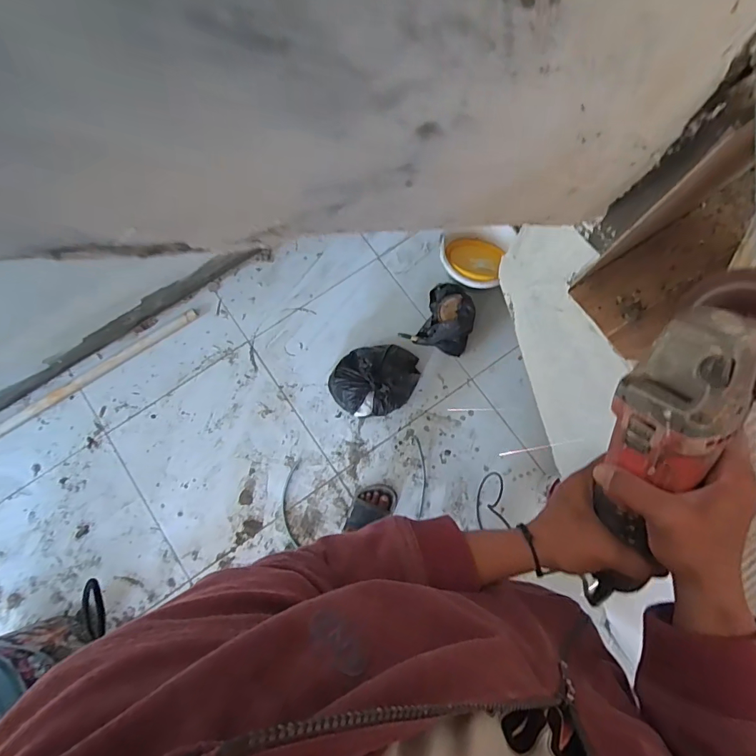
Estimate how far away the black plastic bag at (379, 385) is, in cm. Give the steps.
Opposite edges: (328, 380), (419, 380)
Actual size ≈ 26.9 cm
Size in the image = 419 - 328 = 91 px
Focal length ≈ 430 px
Distance from the camera = focal length * actual size / size in the image = 430 * 26.9 / 91 = 127.1 cm
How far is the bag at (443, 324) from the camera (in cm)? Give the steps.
Opposite edges: (460, 285), (436, 348)
Actual size ≈ 20.1 cm
Size in the image = sqrt((460 - 436)^2 + (348 - 285)^2) = 67 px
Distance from the camera = focal length * actual size / size in the image = 430 * 20.1 / 67 = 129.0 cm
